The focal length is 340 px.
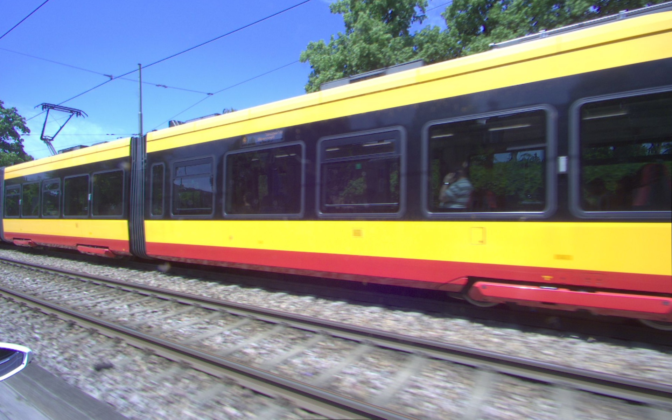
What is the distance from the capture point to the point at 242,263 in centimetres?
667

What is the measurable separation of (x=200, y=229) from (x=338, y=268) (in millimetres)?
3486

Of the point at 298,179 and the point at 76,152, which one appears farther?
the point at 76,152

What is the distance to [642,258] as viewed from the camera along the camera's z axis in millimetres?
3539

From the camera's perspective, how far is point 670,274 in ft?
11.2

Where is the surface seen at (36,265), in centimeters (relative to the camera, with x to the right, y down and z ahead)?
(-850, 132, 973)

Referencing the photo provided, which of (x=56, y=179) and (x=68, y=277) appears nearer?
(x=68, y=277)

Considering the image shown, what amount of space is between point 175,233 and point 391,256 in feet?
17.2

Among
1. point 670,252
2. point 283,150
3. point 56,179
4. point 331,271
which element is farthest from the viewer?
point 56,179

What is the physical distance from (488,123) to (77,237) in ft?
39.2

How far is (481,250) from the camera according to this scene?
436cm

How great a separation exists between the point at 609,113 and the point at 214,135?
6.48m

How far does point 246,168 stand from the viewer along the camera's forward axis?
264 inches

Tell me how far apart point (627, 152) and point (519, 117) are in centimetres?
112

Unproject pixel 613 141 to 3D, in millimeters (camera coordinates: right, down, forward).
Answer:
(2940, -762, 3654)

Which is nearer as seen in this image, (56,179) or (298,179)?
(298,179)

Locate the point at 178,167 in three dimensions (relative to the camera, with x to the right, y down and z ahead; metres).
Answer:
(-3.53, -1.05, 7.69)

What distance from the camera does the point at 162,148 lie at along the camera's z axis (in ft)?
26.7

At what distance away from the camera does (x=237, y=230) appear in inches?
265

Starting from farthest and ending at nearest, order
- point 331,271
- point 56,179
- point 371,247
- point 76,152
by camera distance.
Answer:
point 56,179 > point 76,152 > point 331,271 > point 371,247

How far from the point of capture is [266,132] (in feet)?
20.9

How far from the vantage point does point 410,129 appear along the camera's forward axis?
488 centimetres

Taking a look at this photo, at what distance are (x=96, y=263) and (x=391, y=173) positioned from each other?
941 centimetres
